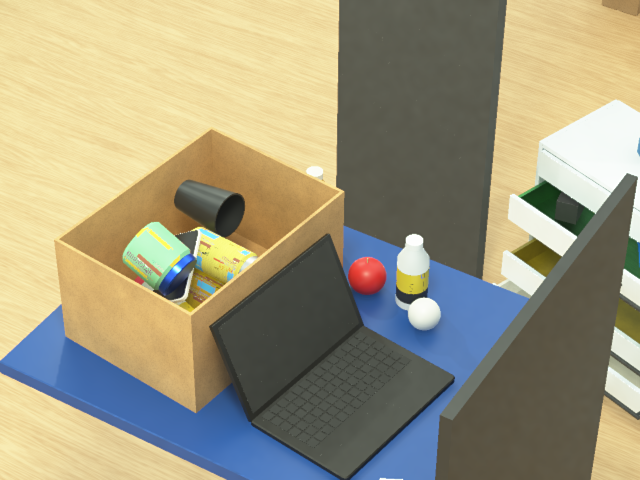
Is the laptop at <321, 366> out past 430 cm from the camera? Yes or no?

no

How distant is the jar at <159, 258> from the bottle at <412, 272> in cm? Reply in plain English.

My estimate is 47 cm.

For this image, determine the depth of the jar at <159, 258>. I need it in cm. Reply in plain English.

The depth is 286 cm.

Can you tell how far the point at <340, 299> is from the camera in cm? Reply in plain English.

Roughly 303 cm.

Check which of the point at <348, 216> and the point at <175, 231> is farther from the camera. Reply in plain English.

The point at <348, 216> is the more distant one.

